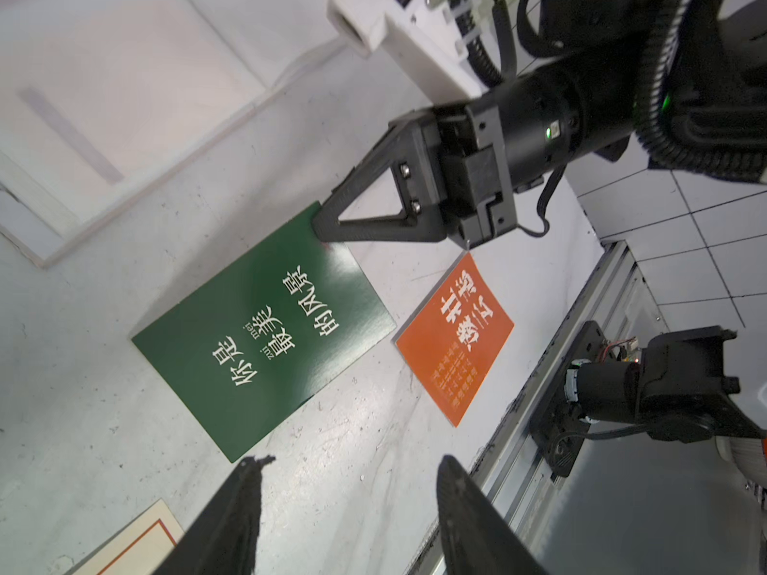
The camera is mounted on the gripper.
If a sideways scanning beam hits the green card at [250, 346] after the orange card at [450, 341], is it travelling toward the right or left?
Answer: left
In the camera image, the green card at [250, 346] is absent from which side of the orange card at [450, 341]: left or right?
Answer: right
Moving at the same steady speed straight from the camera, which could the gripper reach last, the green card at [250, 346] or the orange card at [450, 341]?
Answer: the orange card
